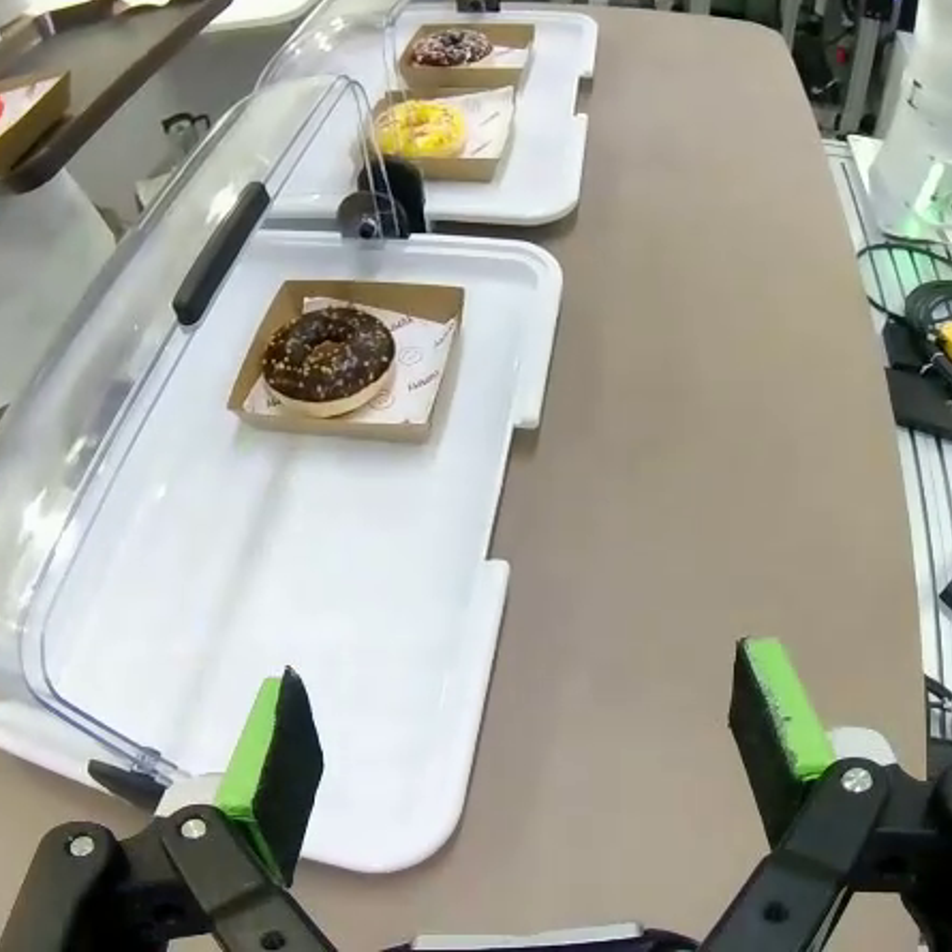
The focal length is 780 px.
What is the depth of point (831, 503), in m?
0.479
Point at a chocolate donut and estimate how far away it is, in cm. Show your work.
Pixel: (330, 351)
Edges: (264, 354), (394, 354)
Span in pixels = 394 - 264 = 130 px
Real span: about 9.6 cm
Distance = focal length * real span / span in pixels = 780 * 9.6 / 130 = 57.6 cm
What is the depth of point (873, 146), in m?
1.041
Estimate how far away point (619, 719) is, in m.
0.400
